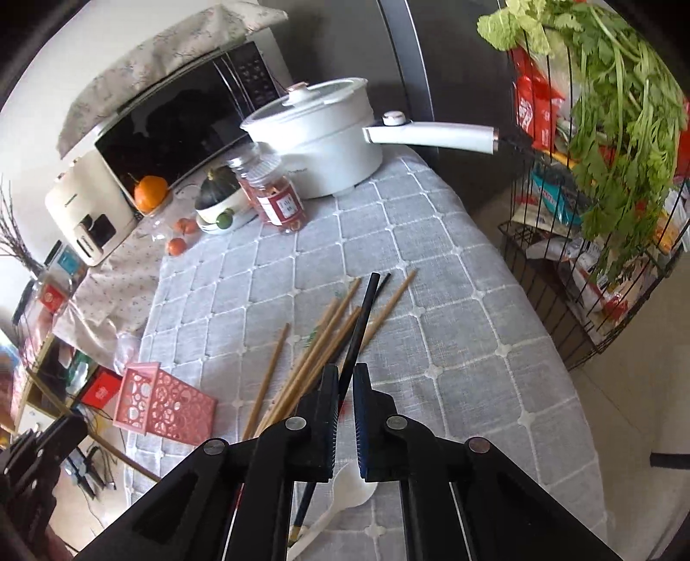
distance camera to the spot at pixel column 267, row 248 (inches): 16.3
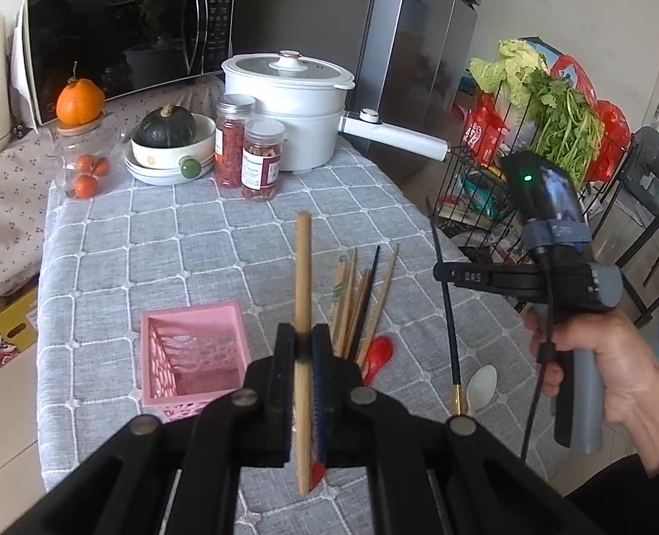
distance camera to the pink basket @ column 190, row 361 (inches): 10.5
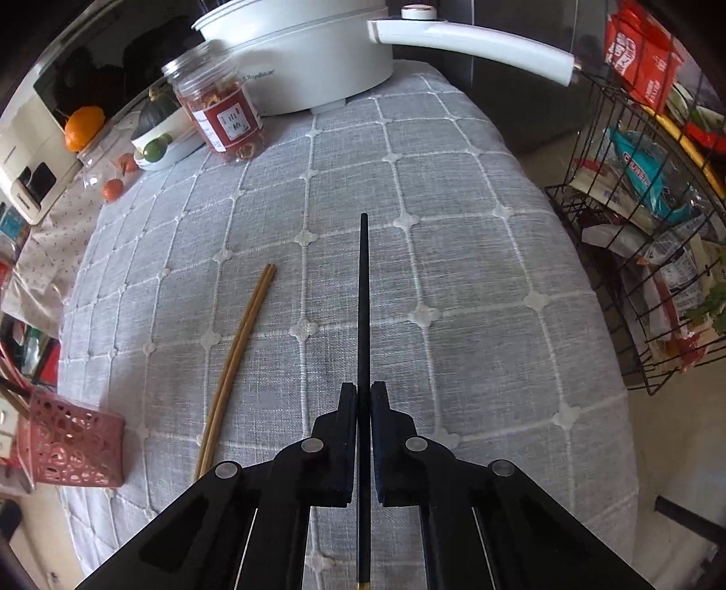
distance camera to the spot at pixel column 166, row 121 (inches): 8.2
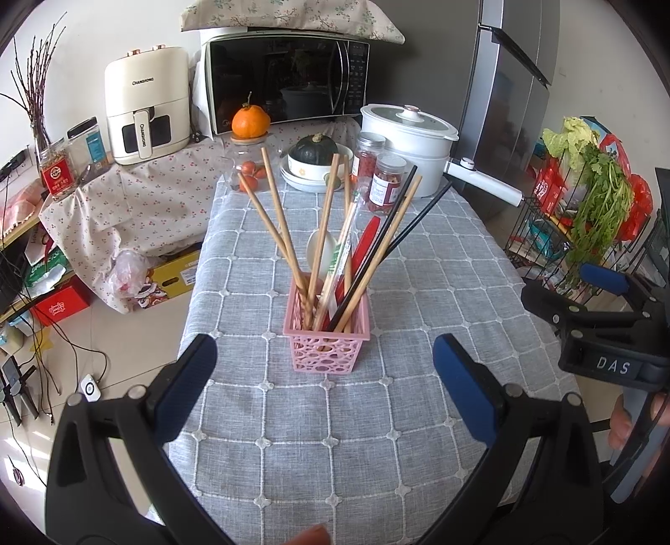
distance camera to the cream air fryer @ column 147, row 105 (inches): 15.9
